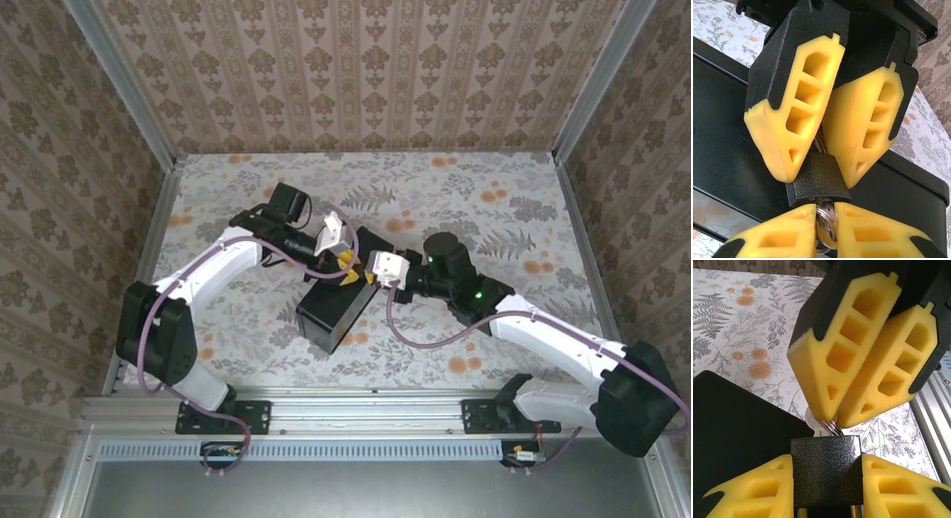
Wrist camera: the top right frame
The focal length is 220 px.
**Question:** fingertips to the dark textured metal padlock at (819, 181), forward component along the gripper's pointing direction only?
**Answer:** About 0.9 centimetres

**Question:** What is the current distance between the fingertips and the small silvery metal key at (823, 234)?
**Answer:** About 0.9 centimetres

